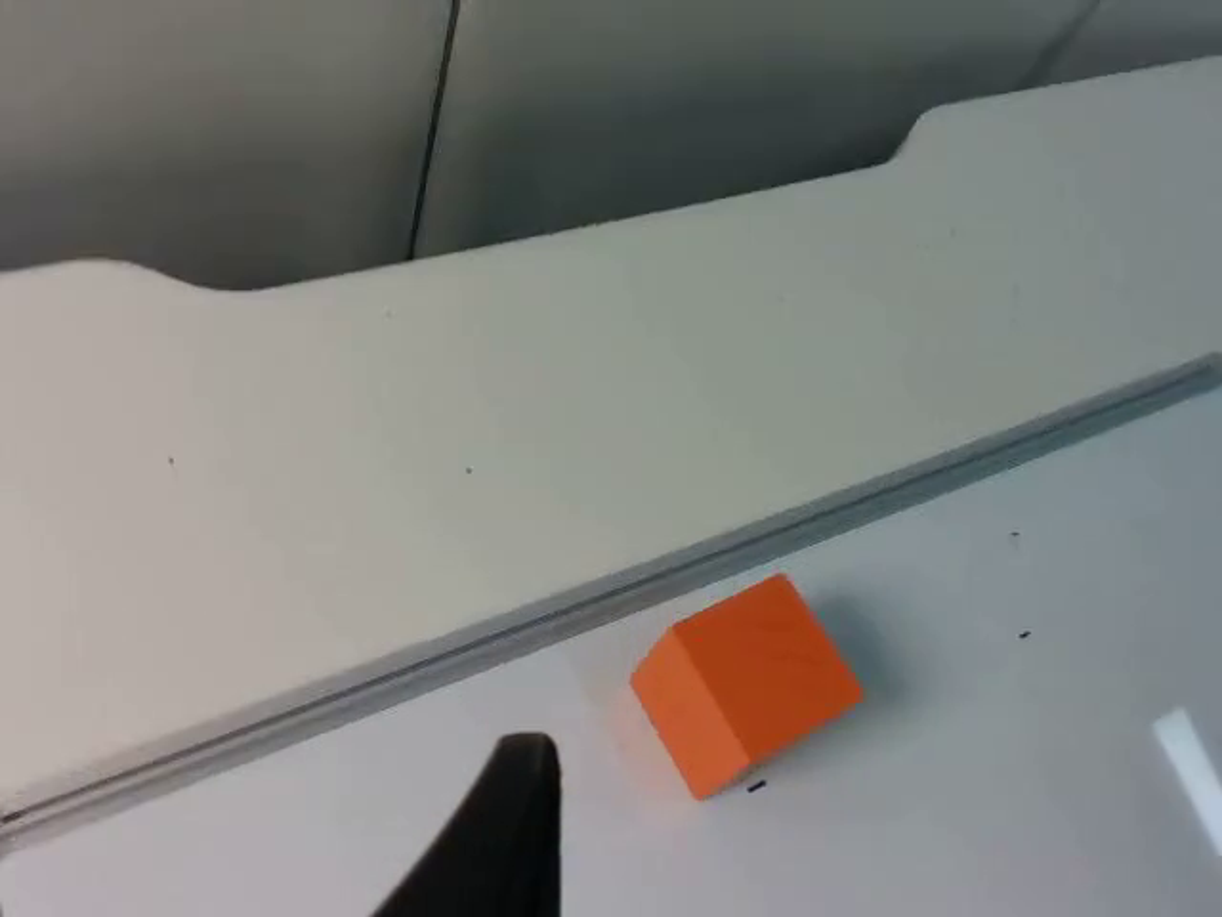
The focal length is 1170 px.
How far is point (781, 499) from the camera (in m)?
0.489
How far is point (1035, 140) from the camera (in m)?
0.666
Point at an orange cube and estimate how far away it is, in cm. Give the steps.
Pixel: (743, 684)
Opposite edges: (658, 732), (823, 629)
Span in the image = sqrt((823 - 658)^2 + (732 - 629)^2) = 195 px
Actual span: about 6.9 cm
Distance from the camera = focal length * actual span / span in the image = 1170 * 6.9 / 195 = 41.4 cm
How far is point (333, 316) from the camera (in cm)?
48.6
